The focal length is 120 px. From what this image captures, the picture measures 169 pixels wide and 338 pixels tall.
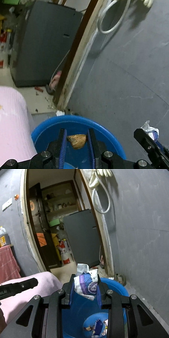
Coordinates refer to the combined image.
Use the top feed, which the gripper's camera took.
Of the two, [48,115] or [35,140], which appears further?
[48,115]

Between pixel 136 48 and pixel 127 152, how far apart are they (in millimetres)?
630

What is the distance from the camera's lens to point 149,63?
0.550 metres

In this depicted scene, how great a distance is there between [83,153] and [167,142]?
17.36 inches

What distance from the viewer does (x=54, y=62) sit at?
3.621 ft

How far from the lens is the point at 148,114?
0.534 meters

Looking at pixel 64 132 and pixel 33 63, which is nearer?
pixel 64 132

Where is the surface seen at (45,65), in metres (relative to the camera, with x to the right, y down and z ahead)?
(-0.374, -0.188, 1.064)

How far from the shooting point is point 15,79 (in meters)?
0.951

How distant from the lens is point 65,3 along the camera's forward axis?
1386mm

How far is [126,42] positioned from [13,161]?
75.5 centimetres

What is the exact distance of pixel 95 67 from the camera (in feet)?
2.792

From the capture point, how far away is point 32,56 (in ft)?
3.064

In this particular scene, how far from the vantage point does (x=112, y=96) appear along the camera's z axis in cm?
72.7

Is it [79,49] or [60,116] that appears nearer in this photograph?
[60,116]

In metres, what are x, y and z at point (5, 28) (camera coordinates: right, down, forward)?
(-0.978, -0.773, 1.092)

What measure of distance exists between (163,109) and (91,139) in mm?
552
